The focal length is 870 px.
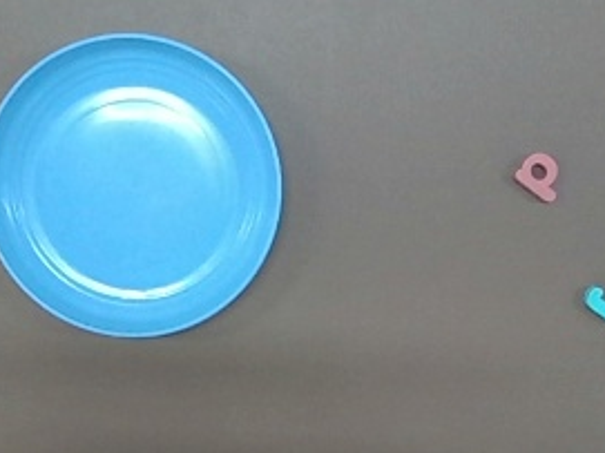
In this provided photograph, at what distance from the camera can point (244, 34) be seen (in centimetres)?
58.6

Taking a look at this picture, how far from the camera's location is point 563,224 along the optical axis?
2.006ft

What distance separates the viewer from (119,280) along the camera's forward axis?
1.927ft

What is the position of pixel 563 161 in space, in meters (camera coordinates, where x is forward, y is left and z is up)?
(0.607, -0.176, 0.042)

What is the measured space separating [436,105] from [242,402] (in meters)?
0.245

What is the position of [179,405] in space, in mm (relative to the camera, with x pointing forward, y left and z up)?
(606, 88, -128)

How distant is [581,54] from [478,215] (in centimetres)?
12.4

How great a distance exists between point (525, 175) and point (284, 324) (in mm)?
193

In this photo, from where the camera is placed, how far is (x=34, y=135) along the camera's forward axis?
57.3 centimetres

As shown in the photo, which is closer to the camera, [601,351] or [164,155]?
[164,155]

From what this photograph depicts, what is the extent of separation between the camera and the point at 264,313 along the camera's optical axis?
60.4 cm

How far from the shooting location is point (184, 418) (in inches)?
23.92

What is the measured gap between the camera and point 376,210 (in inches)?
23.72

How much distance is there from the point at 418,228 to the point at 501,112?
0.094 meters

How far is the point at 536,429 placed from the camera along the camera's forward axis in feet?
2.048

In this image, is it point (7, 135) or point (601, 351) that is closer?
point (7, 135)

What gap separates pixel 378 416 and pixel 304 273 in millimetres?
117

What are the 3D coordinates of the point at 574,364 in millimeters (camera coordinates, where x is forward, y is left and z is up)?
(622, -193, -100)

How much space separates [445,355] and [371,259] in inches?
3.43

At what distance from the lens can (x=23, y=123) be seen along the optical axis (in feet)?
1.863
